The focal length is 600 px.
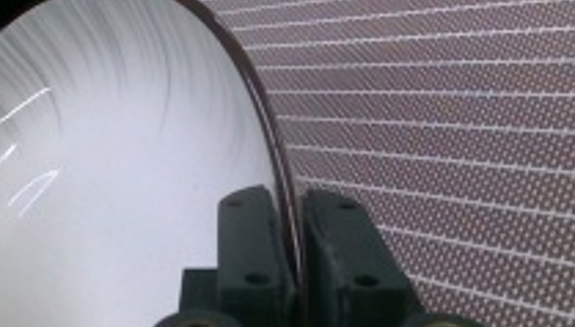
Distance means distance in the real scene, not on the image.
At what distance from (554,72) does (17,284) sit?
0.573ft

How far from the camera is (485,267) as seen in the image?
0.157 meters

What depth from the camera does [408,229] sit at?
17.6cm

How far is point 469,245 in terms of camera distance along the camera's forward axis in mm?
163

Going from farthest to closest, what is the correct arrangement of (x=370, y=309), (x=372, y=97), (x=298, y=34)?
(x=298, y=34), (x=372, y=97), (x=370, y=309)

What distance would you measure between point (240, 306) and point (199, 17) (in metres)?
0.068

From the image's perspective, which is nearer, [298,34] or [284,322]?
[284,322]

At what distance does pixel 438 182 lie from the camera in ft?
0.591

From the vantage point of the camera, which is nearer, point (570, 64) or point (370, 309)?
point (370, 309)

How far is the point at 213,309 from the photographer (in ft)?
0.265

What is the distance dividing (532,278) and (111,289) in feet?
0.365

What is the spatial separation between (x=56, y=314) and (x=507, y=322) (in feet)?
0.413

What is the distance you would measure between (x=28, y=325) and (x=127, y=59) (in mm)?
89

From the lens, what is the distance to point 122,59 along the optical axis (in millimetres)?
159

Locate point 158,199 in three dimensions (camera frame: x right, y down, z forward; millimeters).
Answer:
(-35, 10, 159)

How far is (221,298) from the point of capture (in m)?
0.075

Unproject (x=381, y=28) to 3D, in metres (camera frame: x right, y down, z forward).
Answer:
(0.035, -0.051, 0.236)

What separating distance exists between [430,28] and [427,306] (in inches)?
4.21

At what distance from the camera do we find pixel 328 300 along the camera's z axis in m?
0.080

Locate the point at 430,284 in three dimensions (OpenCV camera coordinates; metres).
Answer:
(0.038, 0.032, 0.162)

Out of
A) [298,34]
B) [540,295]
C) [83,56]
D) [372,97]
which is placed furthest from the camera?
[298,34]

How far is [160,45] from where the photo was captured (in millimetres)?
141
